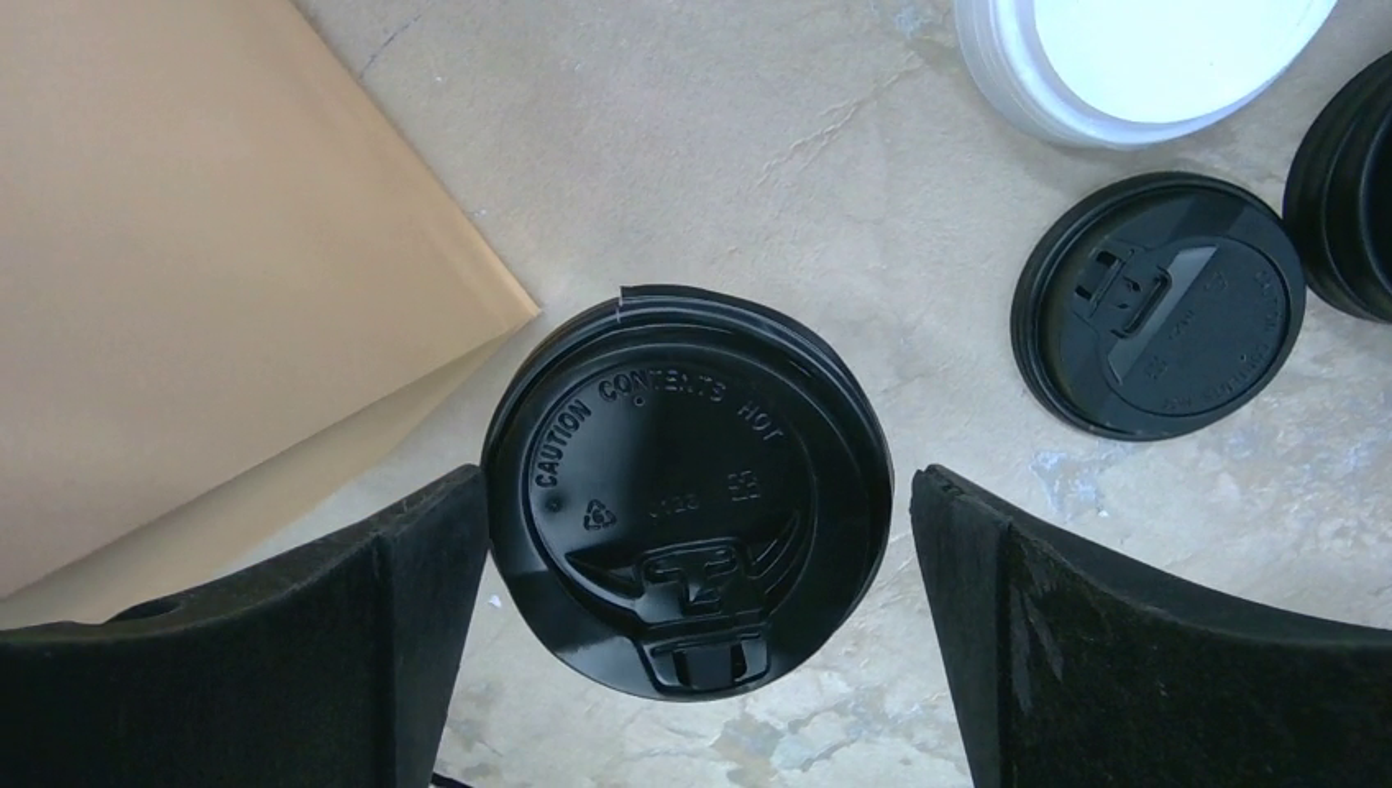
For a two-finger grasp, how wide is the black lid near (x=688, y=452)? No need to be exact.
Answer: 3 inches.
what is distance of the black lid near (x=688, y=452) to the camera
No need to be exact.
Answer: 5 inches.
